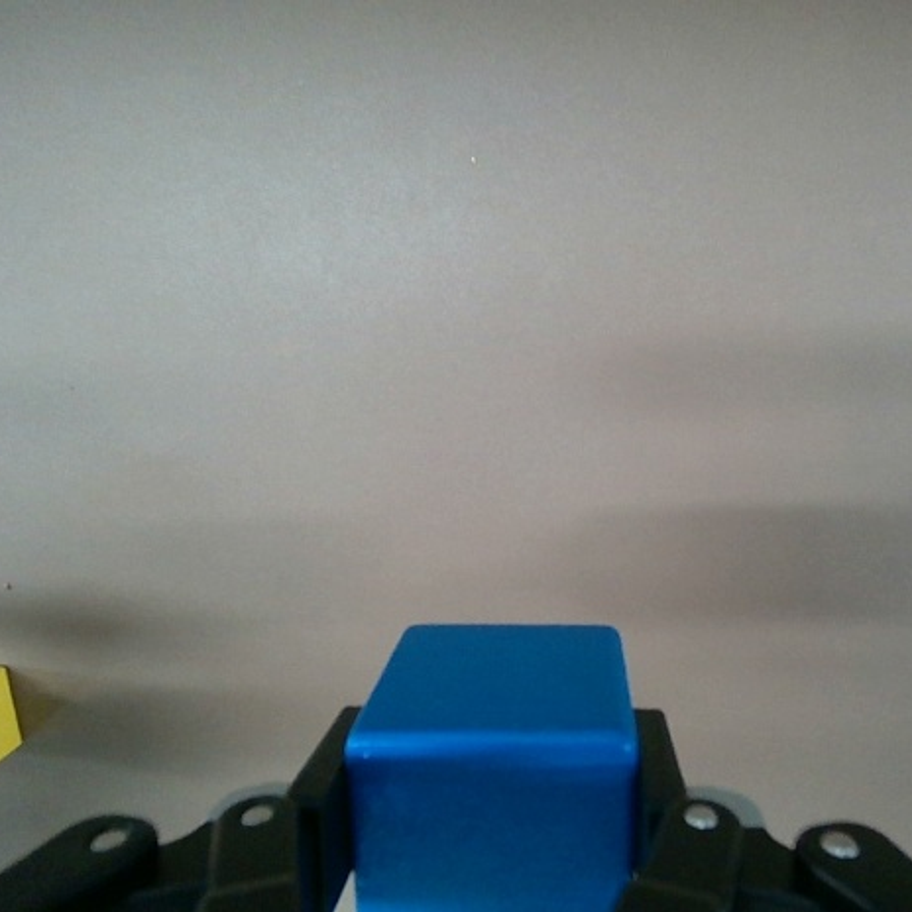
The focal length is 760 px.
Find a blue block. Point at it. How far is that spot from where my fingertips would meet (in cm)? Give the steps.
Where the fingertips would meet: at (507, 751), depth ≈ 16.4 cm
Blue block: at (494, 751), depth ≈ 12.6 cm
Ahead = object depth − fingertip depth = 12.6 − 16.4 = -3.8 cm
Right of the fingertips ≈ 0.0 cm
Down from the fingertips ≈ -1.4 cm
Distance = √(ahead² + right² + down²) = √((-3.8)² + 0.0² + (-1.4)²) = 4.0 cm
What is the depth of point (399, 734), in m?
0.13
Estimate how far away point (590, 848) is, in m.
0.13
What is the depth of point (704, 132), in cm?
31.8
